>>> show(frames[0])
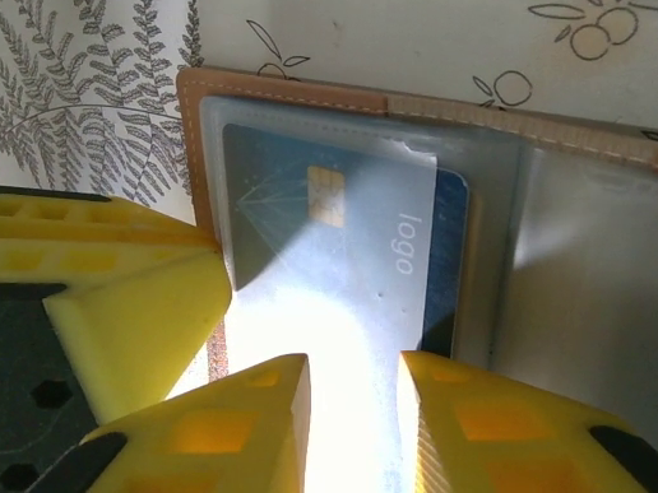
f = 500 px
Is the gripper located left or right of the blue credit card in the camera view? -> Left.
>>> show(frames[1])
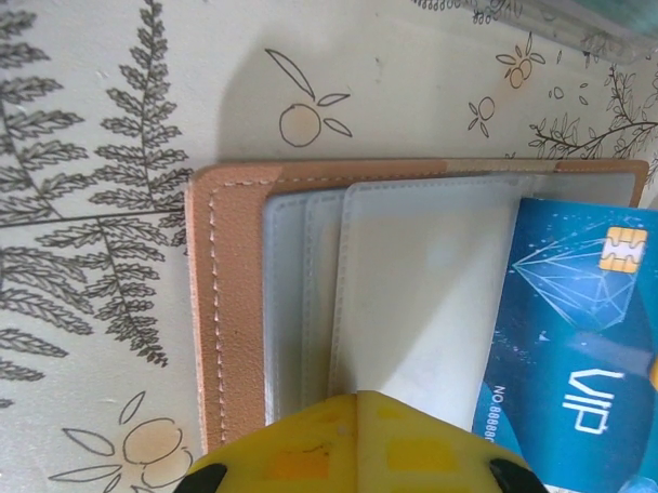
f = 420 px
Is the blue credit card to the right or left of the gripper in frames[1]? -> Right.
